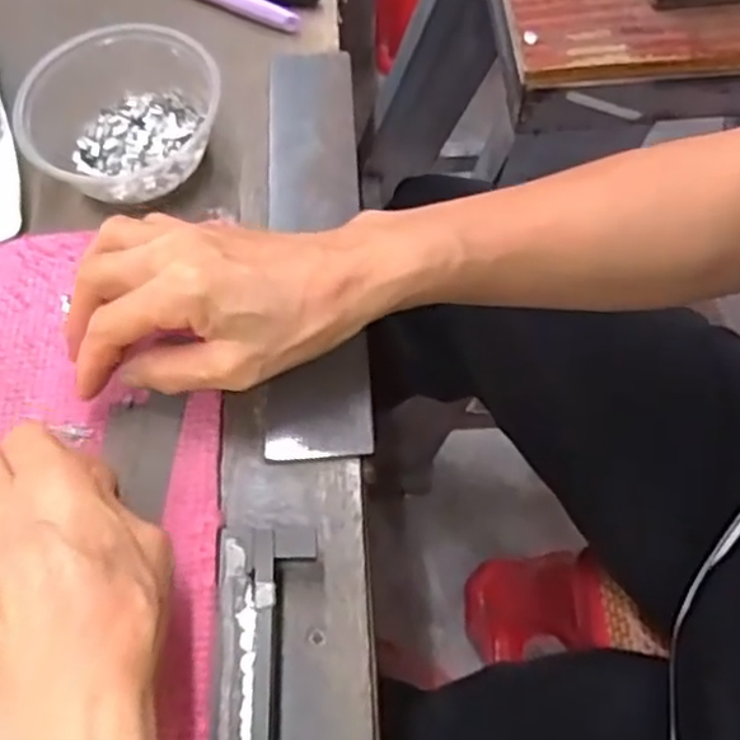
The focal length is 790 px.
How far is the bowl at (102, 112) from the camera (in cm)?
43.6
